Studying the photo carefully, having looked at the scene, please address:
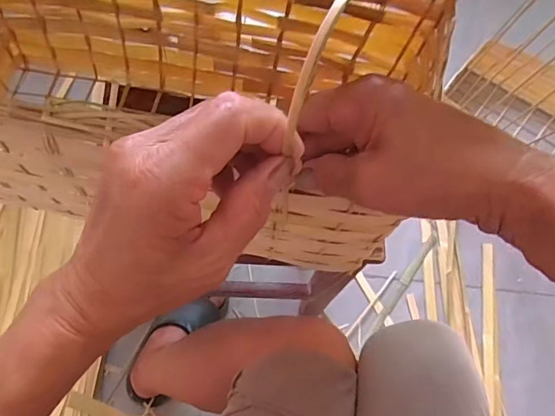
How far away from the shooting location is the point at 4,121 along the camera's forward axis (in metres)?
0.29

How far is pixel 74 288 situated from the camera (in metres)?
0.20

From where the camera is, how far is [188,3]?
441 mm

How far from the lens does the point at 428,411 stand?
347mm

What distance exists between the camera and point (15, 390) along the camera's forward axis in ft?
0.63

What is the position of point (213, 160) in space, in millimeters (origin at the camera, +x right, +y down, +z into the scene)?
(-27, -19, 186)

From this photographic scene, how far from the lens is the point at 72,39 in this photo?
1.624ft

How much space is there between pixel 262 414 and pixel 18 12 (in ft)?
1.53

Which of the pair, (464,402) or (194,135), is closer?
(194,135)

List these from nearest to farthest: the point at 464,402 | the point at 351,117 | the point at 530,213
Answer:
1. the point at 530,213
2. the point at 351,117
3. the point at 464,402

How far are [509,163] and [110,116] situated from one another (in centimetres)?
22.9

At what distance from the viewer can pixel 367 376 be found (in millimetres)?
383

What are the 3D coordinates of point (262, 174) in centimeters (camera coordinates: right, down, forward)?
(-0.8, -1.5, 21.8)

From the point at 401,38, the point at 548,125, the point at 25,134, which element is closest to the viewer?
the point at 25,134

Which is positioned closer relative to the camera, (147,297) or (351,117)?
(147,297)

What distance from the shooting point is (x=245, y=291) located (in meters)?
0.67

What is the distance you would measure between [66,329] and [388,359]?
26.7 centimetres

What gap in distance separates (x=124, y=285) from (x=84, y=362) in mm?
52

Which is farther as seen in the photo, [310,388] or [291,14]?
[291,14]

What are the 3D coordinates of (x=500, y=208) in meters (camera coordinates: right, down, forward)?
(0.100, 0.001, 0.223)

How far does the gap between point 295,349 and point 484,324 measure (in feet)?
1.97

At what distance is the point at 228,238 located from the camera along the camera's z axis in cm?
20.9

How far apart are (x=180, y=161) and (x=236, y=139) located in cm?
2.6
